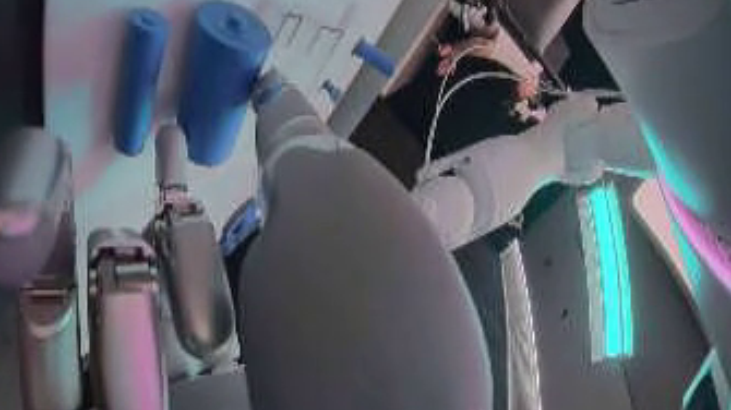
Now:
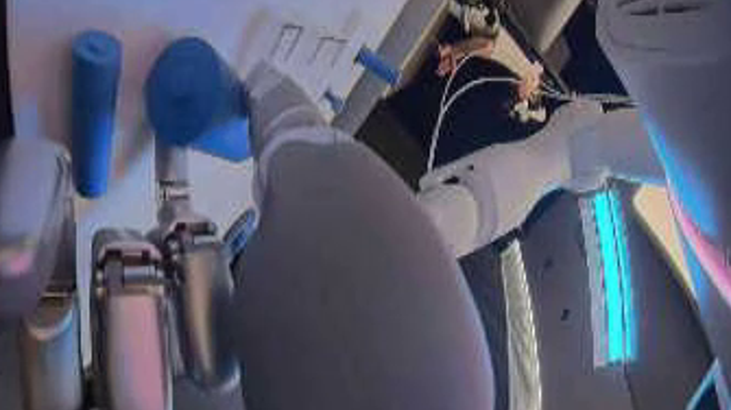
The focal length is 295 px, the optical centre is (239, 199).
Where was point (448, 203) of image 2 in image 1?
[444, 195]
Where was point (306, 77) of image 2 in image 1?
[307, 67]
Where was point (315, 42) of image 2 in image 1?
[314, 31]
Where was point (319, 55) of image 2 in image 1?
[319, 44]
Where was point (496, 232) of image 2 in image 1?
[491, 223]
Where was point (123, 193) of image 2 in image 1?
[136, 165]
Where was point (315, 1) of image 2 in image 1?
out of view
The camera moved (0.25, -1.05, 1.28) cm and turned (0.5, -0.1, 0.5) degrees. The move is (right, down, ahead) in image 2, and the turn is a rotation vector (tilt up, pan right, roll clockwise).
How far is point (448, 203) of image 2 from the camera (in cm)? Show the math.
In image 1: (444, 195)
Lens distortion: too large to triangulate
Depth: about 33.7 cm
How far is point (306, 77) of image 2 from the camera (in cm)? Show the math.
In image 1: (307, 67)
Lens distortion: too large to triangulate
Depth: about 18.0 cm
